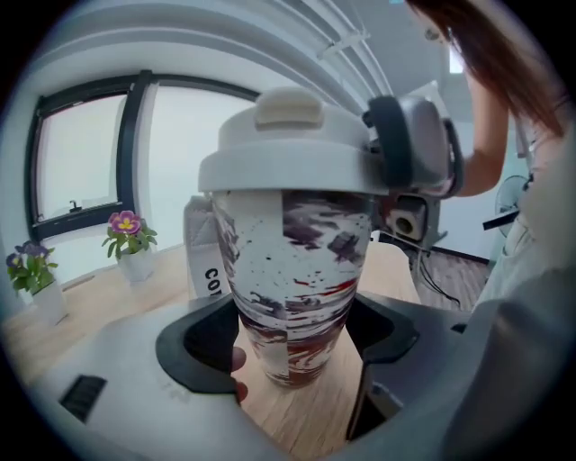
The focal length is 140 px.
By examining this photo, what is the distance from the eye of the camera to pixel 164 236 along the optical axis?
0.700m

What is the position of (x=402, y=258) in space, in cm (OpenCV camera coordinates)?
(32.7, 8.8, 32.7)

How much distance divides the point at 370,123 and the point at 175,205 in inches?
40.40

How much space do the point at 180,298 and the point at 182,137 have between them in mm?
982

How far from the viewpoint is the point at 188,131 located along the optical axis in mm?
649

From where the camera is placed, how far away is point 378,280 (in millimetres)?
246

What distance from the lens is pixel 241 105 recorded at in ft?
2.665

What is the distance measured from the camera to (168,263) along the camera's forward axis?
0.291 meters

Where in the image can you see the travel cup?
(293,270)

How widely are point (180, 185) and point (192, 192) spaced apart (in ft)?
0.285

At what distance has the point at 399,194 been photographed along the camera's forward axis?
0.112 metres

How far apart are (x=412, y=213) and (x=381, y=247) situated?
0.399 m

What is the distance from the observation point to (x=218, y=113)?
731 mm

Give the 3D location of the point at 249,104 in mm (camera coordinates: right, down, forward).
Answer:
(-333, -1012, 852)

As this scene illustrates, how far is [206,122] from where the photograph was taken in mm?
700
